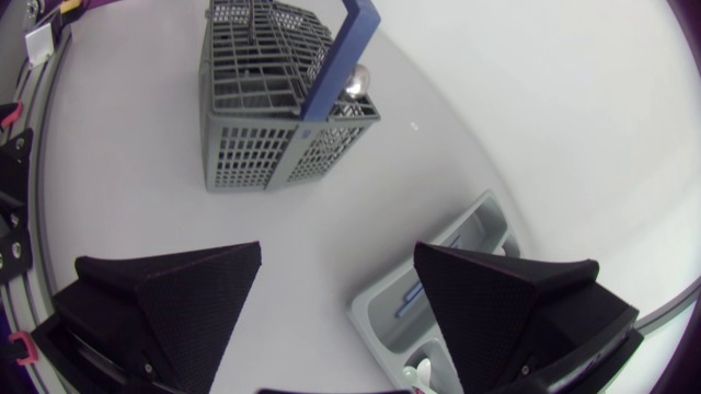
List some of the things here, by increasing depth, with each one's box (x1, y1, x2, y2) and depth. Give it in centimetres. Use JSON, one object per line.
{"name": "gray cutlery basket", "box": [199, 0, 380, 192], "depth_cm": 18.4}
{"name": "gray cutlery tray", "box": [347, 192, 520, 394], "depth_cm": 24.6}

